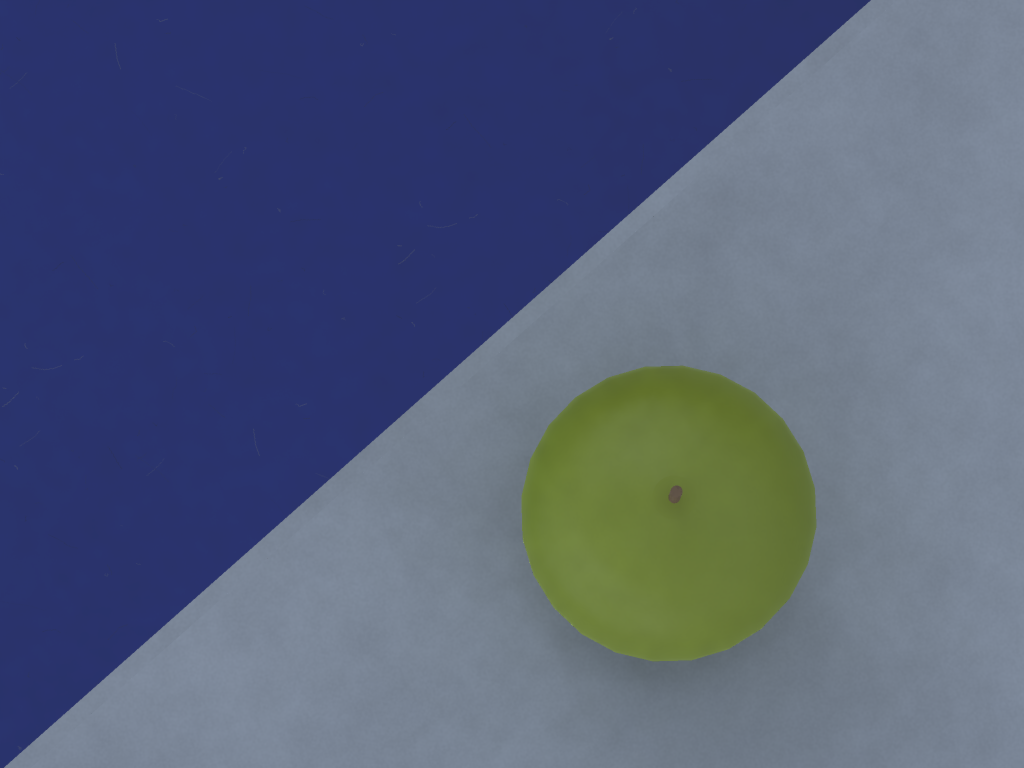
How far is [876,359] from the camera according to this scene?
0.801m

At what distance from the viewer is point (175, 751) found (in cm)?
78.7

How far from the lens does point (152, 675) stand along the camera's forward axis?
0.790m

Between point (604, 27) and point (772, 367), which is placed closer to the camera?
point (772, 367)

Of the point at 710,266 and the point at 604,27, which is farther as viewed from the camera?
the point at 604,27

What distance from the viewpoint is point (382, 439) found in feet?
2.618

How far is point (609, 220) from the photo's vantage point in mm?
1431

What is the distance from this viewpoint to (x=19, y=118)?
1.437 metres

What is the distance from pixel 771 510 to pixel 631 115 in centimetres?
70.8

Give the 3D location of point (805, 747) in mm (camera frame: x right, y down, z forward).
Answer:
(65, 81, 788)

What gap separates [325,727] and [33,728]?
2.075 ft

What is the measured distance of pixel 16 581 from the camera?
1.409m

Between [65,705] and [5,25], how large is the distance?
27.8 cm

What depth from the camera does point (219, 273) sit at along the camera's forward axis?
4.683 feet

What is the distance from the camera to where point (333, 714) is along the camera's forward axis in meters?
0.789

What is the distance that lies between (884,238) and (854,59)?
0.042 metres

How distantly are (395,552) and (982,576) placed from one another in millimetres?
132

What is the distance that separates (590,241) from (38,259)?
0.731ft

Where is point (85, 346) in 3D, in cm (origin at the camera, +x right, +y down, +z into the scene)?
(-17.1, -1.5, 142.3)

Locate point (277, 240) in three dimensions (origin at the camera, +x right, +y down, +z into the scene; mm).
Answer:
(-95, -58, 1429)
